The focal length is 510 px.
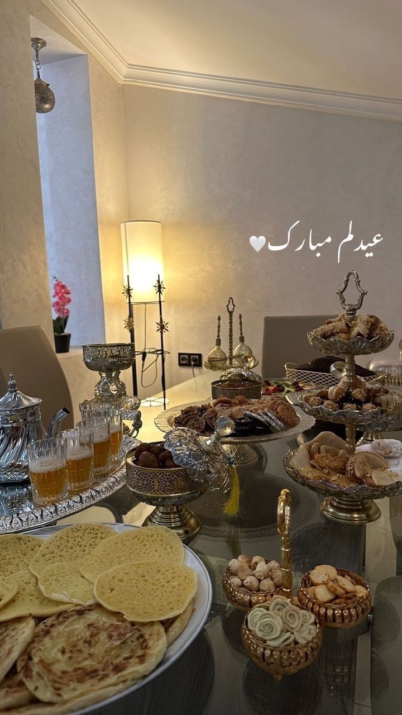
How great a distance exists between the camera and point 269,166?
12.5ft

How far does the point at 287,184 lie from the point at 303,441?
285cm

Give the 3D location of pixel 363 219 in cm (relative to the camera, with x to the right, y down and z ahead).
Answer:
(118, -100, 368)

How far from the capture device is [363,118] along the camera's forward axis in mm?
3588

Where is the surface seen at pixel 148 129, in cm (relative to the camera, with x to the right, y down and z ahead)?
(-42, -183, 407)

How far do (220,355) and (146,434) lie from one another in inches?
33.4

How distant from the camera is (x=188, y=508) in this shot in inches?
40.4

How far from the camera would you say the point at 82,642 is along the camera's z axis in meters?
0.58

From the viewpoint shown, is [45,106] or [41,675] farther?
[45,106]

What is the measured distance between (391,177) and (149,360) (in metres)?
2.36

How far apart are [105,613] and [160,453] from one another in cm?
33

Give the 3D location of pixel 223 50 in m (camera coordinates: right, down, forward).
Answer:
(0.15, -2.04, 3.37)

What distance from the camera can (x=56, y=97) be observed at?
3.69 meters

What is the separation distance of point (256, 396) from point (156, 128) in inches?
128

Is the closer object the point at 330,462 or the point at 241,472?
the point at 330,462

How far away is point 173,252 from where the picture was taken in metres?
4.13

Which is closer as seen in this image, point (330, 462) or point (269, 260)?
point (330, 462)

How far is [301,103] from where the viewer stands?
12.0 feet

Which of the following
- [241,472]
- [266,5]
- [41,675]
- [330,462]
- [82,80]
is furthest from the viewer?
[82,80]

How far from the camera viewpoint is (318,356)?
2.76 metres

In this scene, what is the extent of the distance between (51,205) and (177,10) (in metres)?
1.60

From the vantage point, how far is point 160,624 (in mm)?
597

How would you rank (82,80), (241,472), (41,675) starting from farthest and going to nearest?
(82,80) → (241,472) → (41,675)
